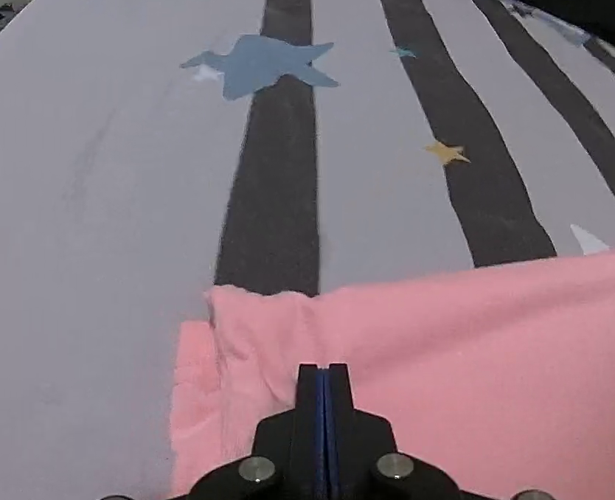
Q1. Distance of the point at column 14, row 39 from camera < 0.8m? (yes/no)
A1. Yes

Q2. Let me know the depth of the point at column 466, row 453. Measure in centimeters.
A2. 11.3cm

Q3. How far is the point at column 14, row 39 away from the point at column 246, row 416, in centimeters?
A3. 43.9cm

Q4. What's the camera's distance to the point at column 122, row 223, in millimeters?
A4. 190mm

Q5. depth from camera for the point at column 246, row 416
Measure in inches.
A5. 4.8in

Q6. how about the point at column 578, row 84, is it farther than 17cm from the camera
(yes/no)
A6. Yes

